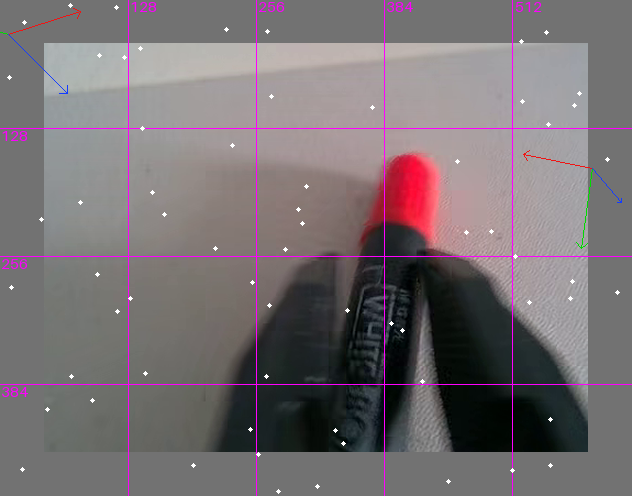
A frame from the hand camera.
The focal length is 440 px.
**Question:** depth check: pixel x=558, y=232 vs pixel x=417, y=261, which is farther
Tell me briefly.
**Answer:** Checking pixel x=558, y=232 against pixel x=417, y=261, the farther from the camera turns out to be pixel x=558, y=232.

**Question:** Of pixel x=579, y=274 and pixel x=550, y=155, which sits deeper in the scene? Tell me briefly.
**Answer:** Of the two, pixel x=579, y=274 and pixel x=550, y=155, the farther is pixel x=550, y=155.

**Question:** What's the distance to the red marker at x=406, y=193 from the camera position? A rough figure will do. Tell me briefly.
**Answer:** In this image, the depth of the red marker at x=406, y=193 is roughly 115 millimetres.

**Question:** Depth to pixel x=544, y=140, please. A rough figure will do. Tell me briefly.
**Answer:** Pixel x=544, y=140 is at a depth of 148 millimetres.

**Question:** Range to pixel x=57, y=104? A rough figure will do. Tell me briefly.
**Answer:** The camera sees pixel x=57, y=104 at a depth of 168 millimetres.

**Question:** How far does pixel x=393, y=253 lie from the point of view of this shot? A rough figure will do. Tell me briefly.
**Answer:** Pixel x=393, y=253 is at a depth of 100 millimetres.

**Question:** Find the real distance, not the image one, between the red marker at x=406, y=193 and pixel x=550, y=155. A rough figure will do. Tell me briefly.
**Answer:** The distance from the red marker at x=406, y=193 to pixel x=550, y=155 is 65 millimetres.

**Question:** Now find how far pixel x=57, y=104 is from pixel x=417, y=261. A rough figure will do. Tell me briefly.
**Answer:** Straight-line distance, pixel x=417, y=261 to pixel x=57, y=104: 152 millimetres.

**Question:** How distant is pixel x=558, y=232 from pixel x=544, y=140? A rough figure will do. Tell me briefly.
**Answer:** Pixel x=558, y=232 lies at a distance from pixel x=544, y=140 of about 41 millimetres.

